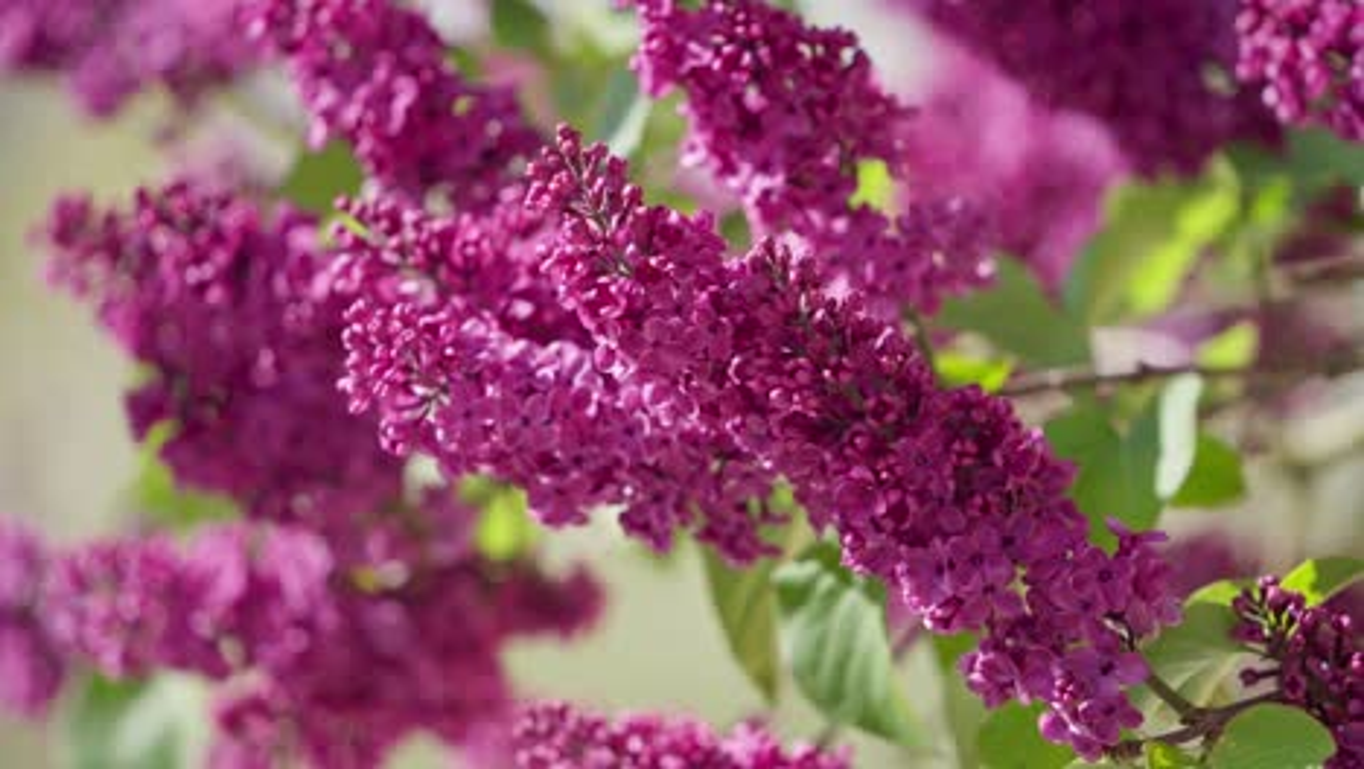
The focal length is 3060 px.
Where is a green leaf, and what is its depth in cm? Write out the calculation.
Pixel: (840, 645)
Endpoints: (800, 560), (890, 738)
Size in the image = sqrt((890 - 800)**2 + (738 - 560)**2) = 199 px
Actual size ~ 5.3 cm
Depth = focal length * actual size / size in the image = 3060 * 5.3 / 199 = 81.5 cm
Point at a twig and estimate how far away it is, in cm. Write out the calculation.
Pixel: (1196, 726)
Endpoints: (1108, 752), (1278, 694)
Size in the image = sqrt((1278 - 1108)**2 + (752 - 694)**2) = 180 px
Actual size ~ 3.9 cm
Depth = focal length * actual size / size in the image = 3060 * 3.9 / 180 = 66.3 cm
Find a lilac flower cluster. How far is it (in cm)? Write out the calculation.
Pixel: (861, 444)
Endpoints: (534, 164), (1141, 677)
Size in the image = sqrt((1141 - 534)**2 + (677 - 164)**2) = 795 px
Actual size ~ 17.1 cm
Depth = focal length * actual size / size in the image = 3060 * 17.1 / 795 = 65.8 cm
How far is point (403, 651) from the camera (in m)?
1.011
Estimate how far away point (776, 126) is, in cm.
74.7
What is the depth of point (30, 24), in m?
1.110
